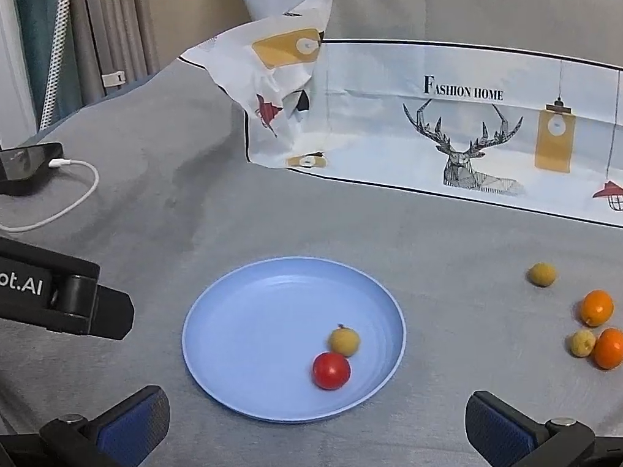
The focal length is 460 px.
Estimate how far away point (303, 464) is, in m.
0.322
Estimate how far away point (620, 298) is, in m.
0.438
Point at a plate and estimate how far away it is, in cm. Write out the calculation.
Position in the image: (231, 327)
Opposite edges: (181, 340), (405, 340)
Apparent span = 405 - 181 = 224 px
Real span ~ 19.5 cm
Distance from the camera = focal length * real span / apparent span = 460 * 19.5 / 224 = 40.0 cm
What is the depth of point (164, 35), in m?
0.991
